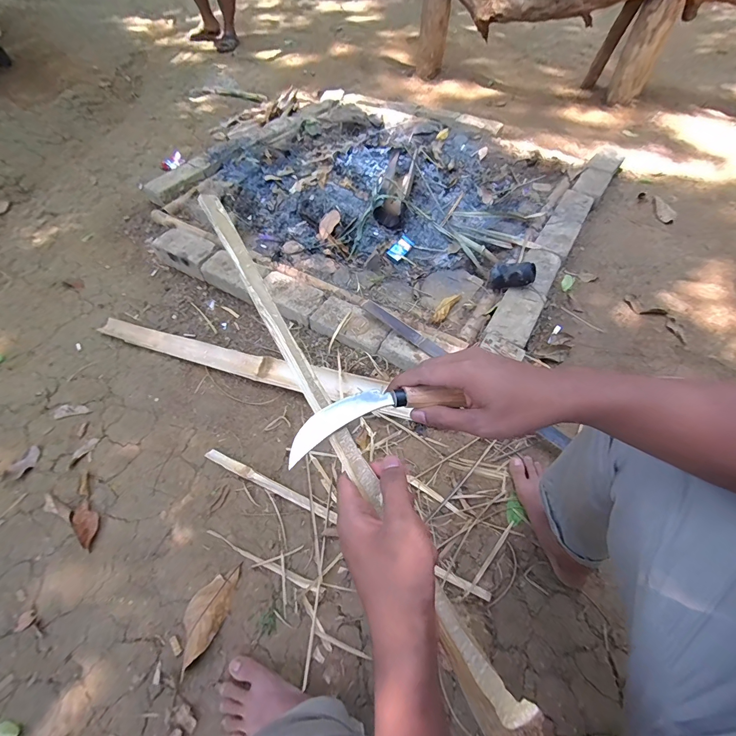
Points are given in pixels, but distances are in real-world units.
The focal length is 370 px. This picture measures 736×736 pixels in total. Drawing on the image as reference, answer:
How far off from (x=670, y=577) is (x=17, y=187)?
258.9cm

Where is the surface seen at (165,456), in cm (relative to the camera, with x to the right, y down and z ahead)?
(-47.6, 20.7, 86.1)

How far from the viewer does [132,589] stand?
69.6 centimetres

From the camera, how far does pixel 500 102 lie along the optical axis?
6.836ft

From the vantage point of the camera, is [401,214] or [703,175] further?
[703,175]

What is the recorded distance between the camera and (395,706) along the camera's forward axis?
206 mm

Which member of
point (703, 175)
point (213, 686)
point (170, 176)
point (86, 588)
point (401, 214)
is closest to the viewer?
point (213, 686)

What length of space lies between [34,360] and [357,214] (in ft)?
3.575

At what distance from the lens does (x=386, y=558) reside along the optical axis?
0.235 metres

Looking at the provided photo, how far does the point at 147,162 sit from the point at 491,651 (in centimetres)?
214.5

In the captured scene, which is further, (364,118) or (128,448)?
(364,118)

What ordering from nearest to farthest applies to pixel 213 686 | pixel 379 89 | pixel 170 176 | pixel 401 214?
pixel 213 686 → pixel 401 214 → pixel 170 176 → pixel 379 89

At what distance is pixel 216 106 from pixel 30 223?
1.258 meters

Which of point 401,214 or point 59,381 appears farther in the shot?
point 401,214

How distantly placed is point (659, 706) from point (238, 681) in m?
0.592

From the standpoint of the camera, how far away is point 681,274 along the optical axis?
1.196 m

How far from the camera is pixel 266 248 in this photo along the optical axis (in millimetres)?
1208

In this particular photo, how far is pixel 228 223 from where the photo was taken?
1.258 feet

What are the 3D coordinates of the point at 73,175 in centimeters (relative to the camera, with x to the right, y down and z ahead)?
(-134.9, -88.1, 168.0)

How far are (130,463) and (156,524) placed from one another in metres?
0.173

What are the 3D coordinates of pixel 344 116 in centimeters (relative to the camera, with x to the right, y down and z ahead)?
(-11.5, -124.3, 181.0)

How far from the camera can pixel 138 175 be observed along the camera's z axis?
1612mm

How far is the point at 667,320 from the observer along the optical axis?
107.2 cm
